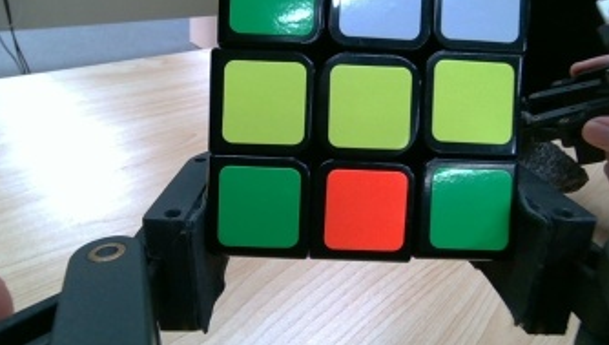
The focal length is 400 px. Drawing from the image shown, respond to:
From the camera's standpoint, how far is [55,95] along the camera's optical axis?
1.244ft

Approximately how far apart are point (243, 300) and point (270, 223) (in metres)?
0.165

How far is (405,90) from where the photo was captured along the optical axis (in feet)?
0.253

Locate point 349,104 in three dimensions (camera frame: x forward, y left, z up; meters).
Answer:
(0.078, -0.009, 0.013)

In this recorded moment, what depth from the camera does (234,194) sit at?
0.257 feet

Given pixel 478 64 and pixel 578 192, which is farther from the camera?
pixel 578 192

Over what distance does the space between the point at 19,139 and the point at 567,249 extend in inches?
14.65

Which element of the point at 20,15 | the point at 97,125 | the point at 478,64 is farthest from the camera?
the point at 20,15

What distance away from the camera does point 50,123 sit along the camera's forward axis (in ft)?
1.118

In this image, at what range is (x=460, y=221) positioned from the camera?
7.7 centimetres

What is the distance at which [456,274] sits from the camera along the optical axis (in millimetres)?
271

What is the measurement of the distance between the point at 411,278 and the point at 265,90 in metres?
0.217

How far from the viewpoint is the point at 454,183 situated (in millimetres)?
77

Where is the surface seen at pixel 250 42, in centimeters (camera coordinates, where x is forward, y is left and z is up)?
(7.8, 1.1, 2.6)

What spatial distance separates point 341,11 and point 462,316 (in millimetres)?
223

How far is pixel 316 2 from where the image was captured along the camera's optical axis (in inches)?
3.00

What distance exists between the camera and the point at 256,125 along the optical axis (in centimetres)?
7.8

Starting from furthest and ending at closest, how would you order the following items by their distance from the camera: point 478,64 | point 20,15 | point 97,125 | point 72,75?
point 20,15 > point 72,75 > point 97,125 > point 478,64

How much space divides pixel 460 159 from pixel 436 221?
1.3 cm

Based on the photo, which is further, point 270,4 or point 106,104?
point 106,104

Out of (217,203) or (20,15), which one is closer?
(217,203)

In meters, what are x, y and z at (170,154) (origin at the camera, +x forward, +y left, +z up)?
(0.333, 0.113, 0.015)

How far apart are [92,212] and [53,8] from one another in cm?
140.0
